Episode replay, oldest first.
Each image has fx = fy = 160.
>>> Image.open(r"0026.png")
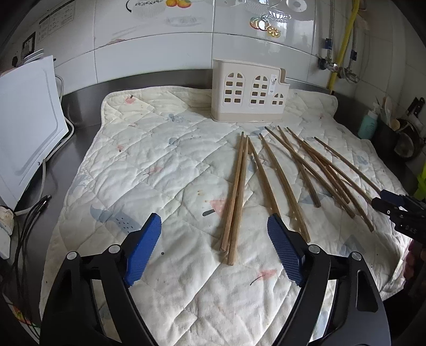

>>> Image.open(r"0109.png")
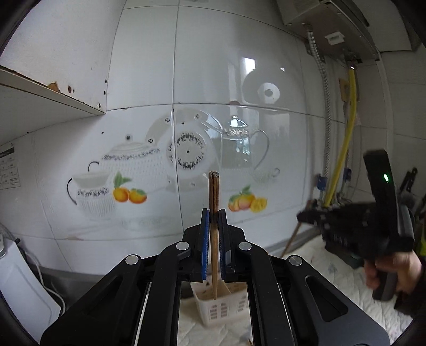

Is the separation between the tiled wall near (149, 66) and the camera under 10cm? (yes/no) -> no
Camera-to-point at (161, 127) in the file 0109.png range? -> 26.7cm
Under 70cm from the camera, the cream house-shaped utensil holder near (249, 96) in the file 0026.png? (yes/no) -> yes
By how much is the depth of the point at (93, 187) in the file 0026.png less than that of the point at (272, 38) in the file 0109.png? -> 9.7cm
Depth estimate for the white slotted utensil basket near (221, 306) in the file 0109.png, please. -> 23.9cm
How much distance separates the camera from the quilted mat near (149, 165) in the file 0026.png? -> 24.0cm
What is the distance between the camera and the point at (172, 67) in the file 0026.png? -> 36.3cm
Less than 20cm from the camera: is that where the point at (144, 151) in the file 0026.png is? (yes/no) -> no
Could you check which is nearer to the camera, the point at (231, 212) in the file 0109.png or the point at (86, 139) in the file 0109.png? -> the point at (86, 139) in the file 0109.png
